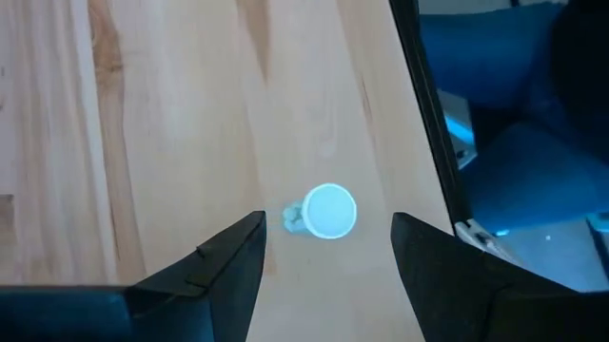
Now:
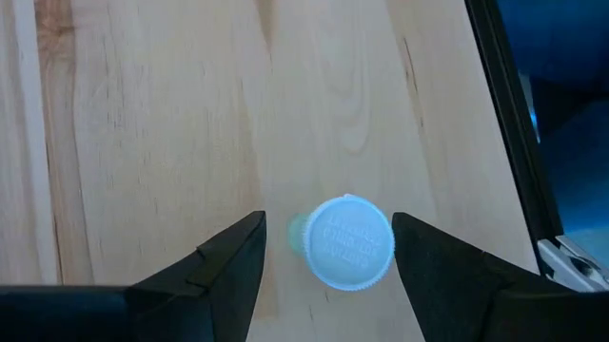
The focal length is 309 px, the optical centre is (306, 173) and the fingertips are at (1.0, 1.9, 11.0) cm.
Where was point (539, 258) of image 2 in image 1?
[455, 234]
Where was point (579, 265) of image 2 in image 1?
[481, 238]
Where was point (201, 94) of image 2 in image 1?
[216, 115]
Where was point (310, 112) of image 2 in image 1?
[295, 130]
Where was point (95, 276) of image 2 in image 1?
[144, 251]
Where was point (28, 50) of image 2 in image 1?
[88, 82]
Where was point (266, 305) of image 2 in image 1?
[269, 267]
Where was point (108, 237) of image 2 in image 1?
[152, 220]
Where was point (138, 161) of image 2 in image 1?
[172, 163]
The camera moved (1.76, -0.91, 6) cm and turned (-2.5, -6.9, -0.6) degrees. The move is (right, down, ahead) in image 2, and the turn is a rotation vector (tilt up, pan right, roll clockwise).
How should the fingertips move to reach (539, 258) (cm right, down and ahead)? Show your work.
Same point in image 1: (455, 234)
Lens distortion: small
Without the rotation = (455, 234) rotated by (2.5, 6.9, 0.6) degrees = (502, 226)
Shift in x = 502 - 539 = -37 px
Pixels from centre = 502 - 306 = 196 px
Depth = (focal length * move right - pixels from centre * move ahead) / shift = (309 * 1.76 - 196 * 6) / (-37) = (543.84 - 1176) / (-37) = -632.16 / (-37) = 17.1 cm
Right of the camera = (x - centre x) * depth / focal length = (539 - 306) * 17.1 / 309 = 12.9 cm
Down from the camera = (y - centre y) * depth / focal length = (258 - 173) * 17.1 / 309 = 4.7 cm
Offset = (right, down, depth) - fingertips = (12.9, 4.7, 17.1) - (1.0, 1.9, 11.0) = (11.9, 2.8, 6.1) cm
Is that point where the fingertips would close? no
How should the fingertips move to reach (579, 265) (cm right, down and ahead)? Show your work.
Same point in image 1: (481, 238)
Lens distortion: small
Without the rotation = (481, 238) rotated by (2.5, 6.9, 0.6) degrees = (531, 231)
Shift in x = 531 - 579 = -48 px
Pixels from centre = 531 - 306 = 225 px
Depth = (focal length * move right - pixels from centre * move ahead) / shift = (309 * 1.76 - 225 * 6) / (-48) = (543.84 - 1350) / (-48) = -806.16 / (-48) = 16.8 cm
Right of the camera ≈ 15.1 cm
Down from the camera ≈ 5.1 cm
Offset = (right, down, depth) - fingertips = (15.1, 5.1, 16.8) - (1.0, 1.9, 11.0) = (14.1, 3.2, 5.8) cm
Is that point where the fingertips would close? no
